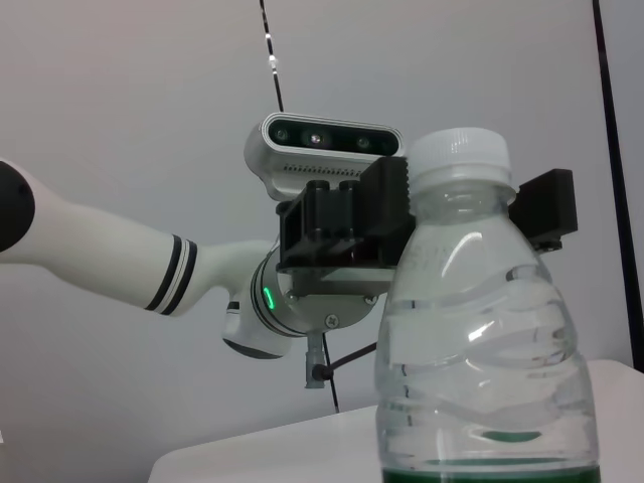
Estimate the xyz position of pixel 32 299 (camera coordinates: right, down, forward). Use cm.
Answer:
(-33.7, 6.4, 70.0)

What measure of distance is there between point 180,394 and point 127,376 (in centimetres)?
6.7

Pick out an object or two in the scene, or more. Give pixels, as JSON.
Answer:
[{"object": "bottle", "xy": [483, 372]}]

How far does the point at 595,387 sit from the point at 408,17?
1.623ft

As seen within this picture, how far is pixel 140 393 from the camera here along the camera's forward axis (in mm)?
736

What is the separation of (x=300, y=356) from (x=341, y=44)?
38.4 cm

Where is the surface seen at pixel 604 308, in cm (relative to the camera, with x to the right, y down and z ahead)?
(36.5, 8.6, 81.5)

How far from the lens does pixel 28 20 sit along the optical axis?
26.55 inches

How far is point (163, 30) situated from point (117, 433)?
475 mm

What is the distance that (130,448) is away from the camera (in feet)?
2.43

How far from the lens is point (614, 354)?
0.83m

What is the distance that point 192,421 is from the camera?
75.2 cm

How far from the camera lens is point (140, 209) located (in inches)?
28.12

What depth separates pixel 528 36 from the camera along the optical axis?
748 mm

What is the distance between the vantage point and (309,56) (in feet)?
2.37
